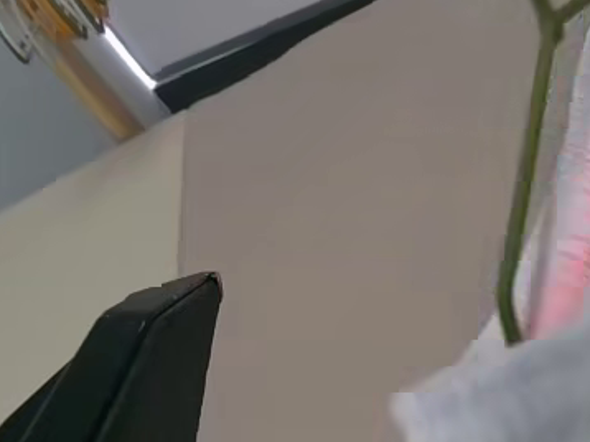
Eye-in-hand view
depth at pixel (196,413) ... 9.1 cm
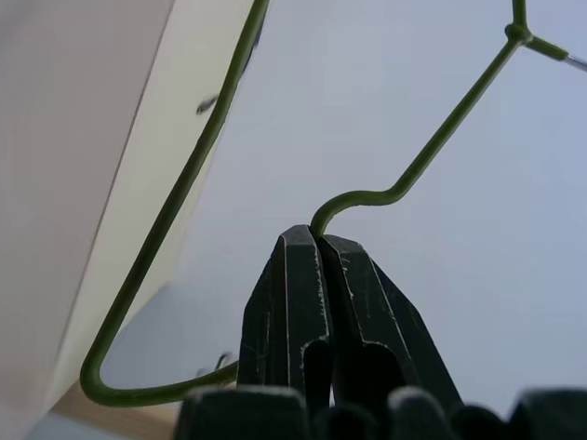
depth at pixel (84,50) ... 24.0 cm
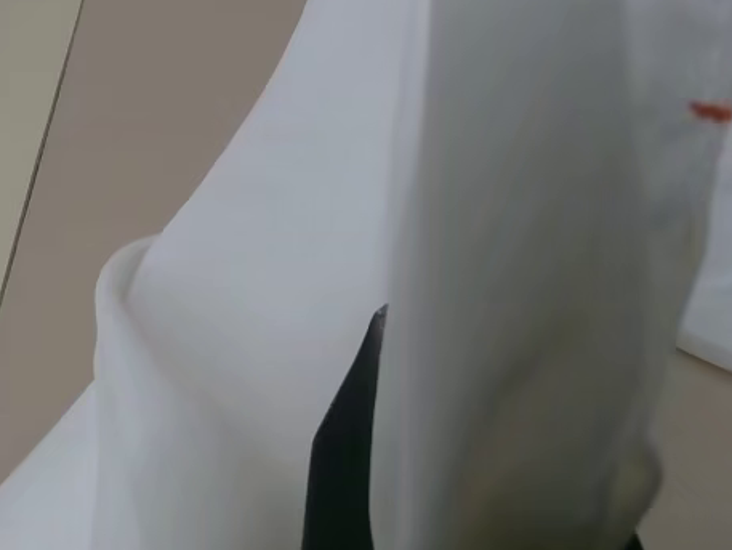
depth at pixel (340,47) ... 20.9 cm
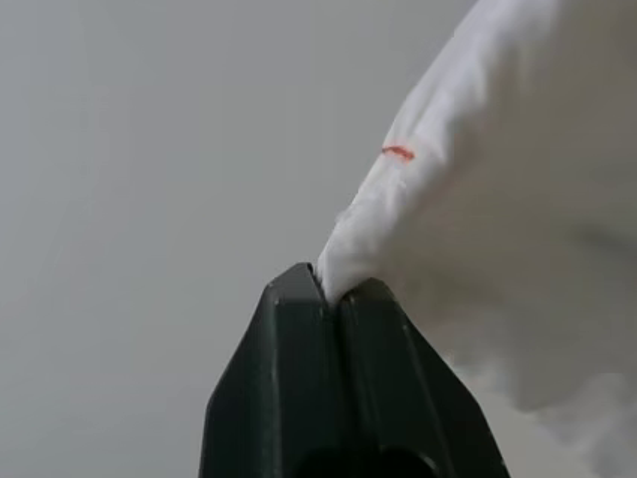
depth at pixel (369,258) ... 8.0 cm
